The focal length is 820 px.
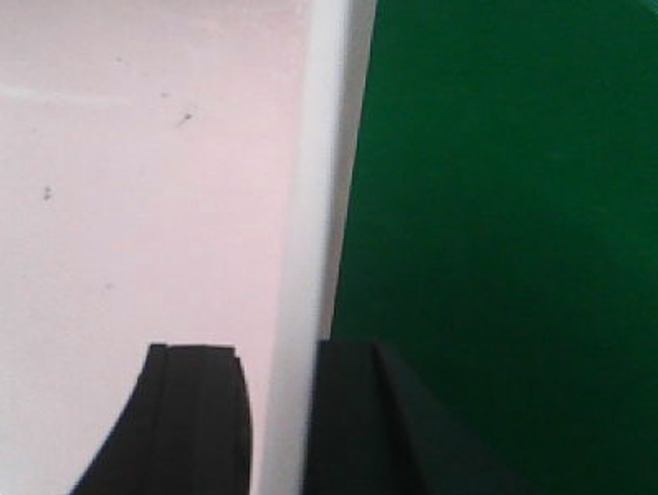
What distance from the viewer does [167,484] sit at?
0.079m

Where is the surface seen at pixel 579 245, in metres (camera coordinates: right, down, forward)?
(0.119, -0.001, 0.407)

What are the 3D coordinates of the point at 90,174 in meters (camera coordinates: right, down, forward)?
(-0.060, -0.018, 0.202)

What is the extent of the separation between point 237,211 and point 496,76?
29.2 centimetres

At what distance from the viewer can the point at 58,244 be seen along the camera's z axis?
0.203 meters

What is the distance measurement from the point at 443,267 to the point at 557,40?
15.3cm

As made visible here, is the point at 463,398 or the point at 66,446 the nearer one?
the point at 66,446

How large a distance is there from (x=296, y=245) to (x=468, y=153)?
0.336m

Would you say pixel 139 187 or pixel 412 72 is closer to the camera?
pixel 139 187

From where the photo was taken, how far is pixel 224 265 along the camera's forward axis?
19.9 cm

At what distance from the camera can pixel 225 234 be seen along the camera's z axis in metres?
0.199

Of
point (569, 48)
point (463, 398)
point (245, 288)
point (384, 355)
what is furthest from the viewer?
point (569, 48)

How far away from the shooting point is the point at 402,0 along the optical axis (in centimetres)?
48.1

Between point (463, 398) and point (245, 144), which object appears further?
point (463, 398)

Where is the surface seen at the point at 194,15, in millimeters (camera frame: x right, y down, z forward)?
(-34, -59, 202)

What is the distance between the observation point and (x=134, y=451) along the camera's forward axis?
0.273 feet

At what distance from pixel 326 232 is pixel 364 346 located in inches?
0.65

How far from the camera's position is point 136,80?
202 millimetres

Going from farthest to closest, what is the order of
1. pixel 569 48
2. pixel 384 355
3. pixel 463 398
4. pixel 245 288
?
pixel 569 48
pixel 463 398
pixel 245 288
pixel 384 355

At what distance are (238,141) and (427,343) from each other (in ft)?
0.693

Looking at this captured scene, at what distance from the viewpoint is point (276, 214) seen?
206 mm

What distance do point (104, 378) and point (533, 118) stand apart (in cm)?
30.3

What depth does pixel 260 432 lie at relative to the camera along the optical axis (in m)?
0.094
